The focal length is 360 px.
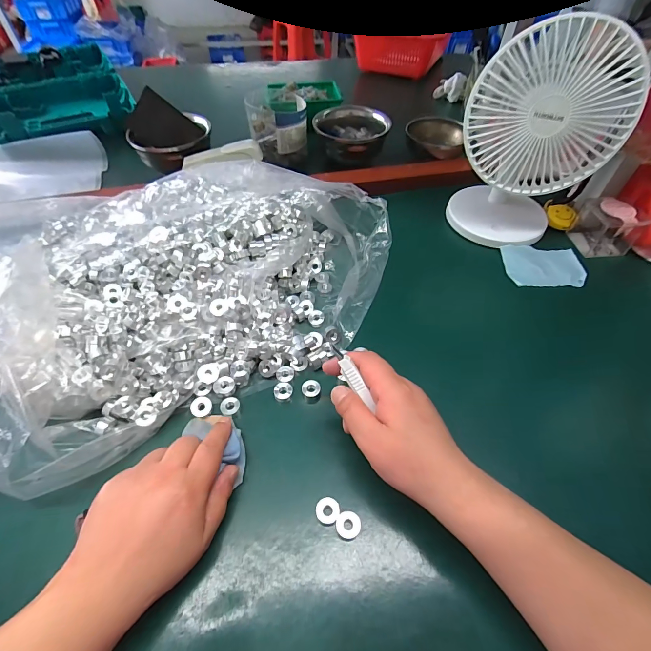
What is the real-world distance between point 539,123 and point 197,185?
412mm

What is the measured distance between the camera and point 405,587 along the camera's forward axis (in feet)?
0.842

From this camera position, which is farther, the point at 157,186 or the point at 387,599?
the point at 157,186

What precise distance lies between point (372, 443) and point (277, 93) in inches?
27.00

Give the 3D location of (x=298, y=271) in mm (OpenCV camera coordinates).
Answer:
(-34, -68, 446)

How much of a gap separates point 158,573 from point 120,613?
0.025m

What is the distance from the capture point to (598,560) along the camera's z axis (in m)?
0.228

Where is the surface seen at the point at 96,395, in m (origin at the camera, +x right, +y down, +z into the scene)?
(-0.199, 0.060, 0.314)

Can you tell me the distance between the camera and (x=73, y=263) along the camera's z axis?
16.49 inches

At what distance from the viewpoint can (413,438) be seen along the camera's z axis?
24.7 centimetres

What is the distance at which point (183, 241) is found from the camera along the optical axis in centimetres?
41.5

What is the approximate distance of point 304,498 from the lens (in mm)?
295

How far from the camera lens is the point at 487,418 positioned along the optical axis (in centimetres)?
70.5

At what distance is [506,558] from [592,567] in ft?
0.178

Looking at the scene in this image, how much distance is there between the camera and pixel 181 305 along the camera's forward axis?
1.196 feet

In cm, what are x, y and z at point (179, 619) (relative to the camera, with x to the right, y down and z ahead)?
(-9.8, 19.7, 24.4)

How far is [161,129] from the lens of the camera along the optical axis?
56.3cm

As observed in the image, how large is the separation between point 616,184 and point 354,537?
0.534 metres

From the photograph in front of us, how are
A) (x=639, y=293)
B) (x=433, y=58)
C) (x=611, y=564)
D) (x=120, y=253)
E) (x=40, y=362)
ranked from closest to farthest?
(x=611, y=564) → (x=40, y=362) → (x=120, y=253) → (x=639, y=293) → (x=433, y=58)

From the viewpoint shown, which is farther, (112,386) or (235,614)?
(112,386)

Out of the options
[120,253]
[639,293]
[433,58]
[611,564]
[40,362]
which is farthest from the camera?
[433,58]

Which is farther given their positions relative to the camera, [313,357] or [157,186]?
[157,186]

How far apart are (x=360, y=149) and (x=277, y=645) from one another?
1.950 feet
